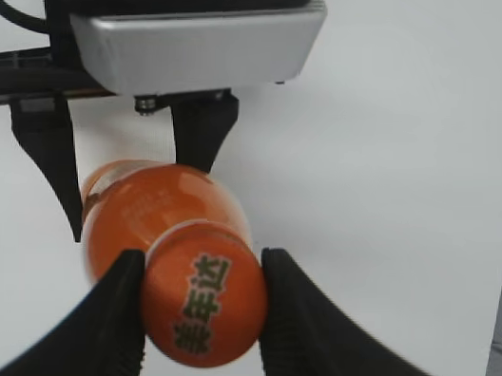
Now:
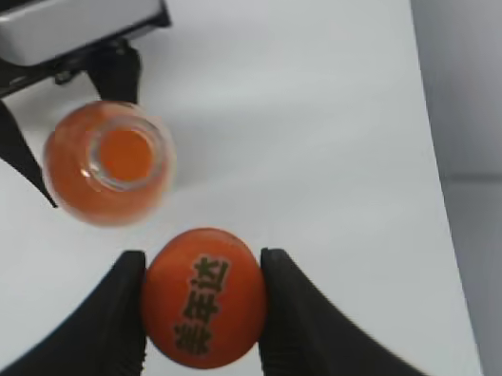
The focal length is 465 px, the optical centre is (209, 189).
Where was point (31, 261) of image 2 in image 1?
[23, 272]
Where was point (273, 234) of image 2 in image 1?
hidden
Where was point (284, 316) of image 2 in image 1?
on the gripper
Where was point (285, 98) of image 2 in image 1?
[363, 207]
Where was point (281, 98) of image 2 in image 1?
[360, 205]
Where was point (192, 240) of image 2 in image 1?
moved
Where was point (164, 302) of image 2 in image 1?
moved
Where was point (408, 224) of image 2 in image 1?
out of view
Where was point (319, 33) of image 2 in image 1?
[427, 154]
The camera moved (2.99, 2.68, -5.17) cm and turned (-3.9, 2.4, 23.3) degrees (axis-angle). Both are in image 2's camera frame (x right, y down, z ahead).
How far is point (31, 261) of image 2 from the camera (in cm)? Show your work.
Same point in image 1: (23, 272)
Lens distortion: small
Corrected for the turn = (23, 272) rotated by (3.9, -2.4, -23.3) degrees = (46, 312)
Parallax in y = 312 - 261 = 51 px
Pixels from centre = 312 - 189 = 123 px
Depth = (focal length * move down - pixels from centre * move ahead) / parallax = (465 * 2.68 - 123 * (-5.17)) / 51 = (1246.2 - (-635.91)) / 51 = 1882.11 / 51 = 36.9 cm
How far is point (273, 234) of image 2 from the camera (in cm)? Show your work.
Same point in image 1: hidden, so can't triangulate
Depth ~ 44.0 cm
